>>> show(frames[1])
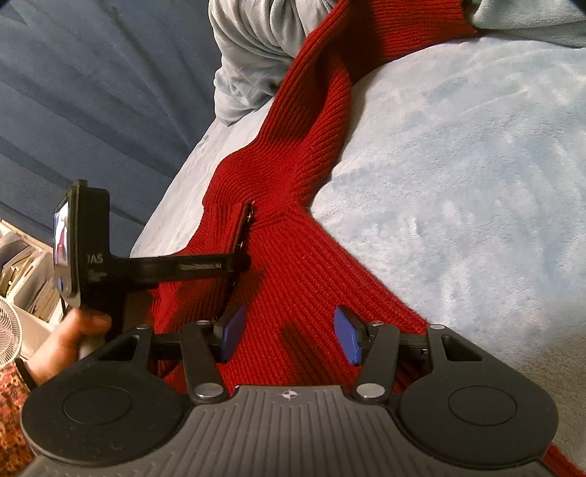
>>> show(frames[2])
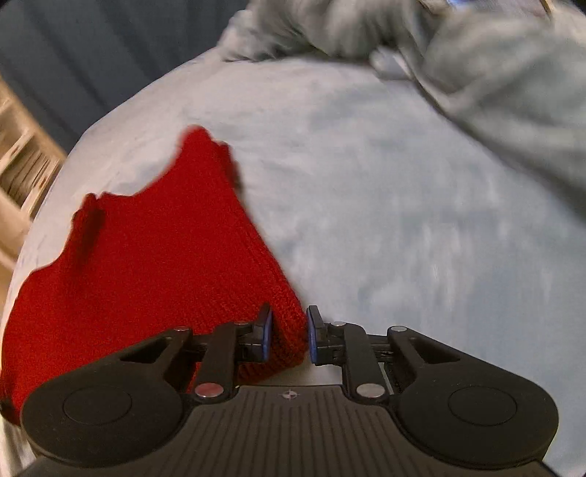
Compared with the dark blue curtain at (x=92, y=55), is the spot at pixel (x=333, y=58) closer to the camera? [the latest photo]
yep
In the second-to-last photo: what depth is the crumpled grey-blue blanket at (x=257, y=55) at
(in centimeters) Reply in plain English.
It's 44 cm away.
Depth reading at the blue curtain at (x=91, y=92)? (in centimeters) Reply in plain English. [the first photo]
80 cm, roughly.
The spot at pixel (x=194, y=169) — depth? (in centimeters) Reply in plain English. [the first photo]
85 cm from the camera.
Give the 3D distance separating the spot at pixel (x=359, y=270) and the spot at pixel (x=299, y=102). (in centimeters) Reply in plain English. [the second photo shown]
My estimate is 28 cm.
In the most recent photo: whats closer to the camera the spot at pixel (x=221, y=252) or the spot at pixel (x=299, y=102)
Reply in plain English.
It's the spot at pixel (x=221, y=252).
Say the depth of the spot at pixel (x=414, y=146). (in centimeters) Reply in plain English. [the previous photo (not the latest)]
Roughly 17 cm from the viewpoint.
